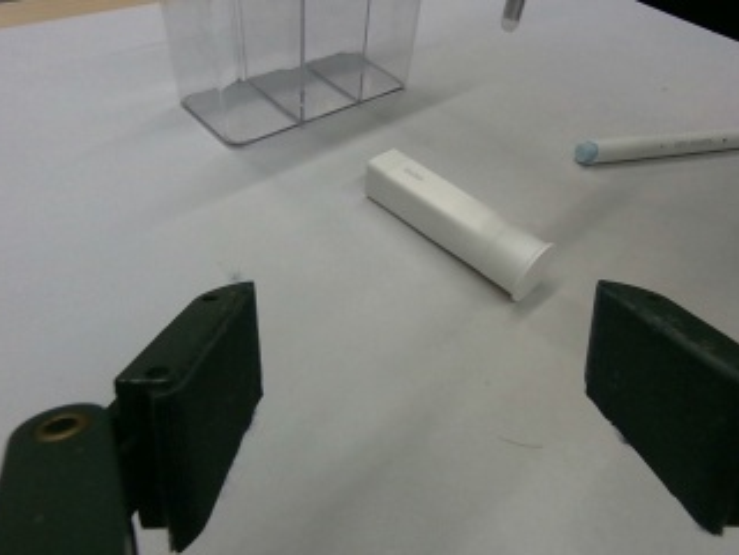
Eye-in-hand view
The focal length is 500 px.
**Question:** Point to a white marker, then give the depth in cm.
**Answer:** (x=675, y=144), 28.4cm

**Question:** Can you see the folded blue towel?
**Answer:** Nope

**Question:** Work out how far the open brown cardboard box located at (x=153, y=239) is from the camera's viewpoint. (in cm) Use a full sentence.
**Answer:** I can't see the open brown cardboard box here.

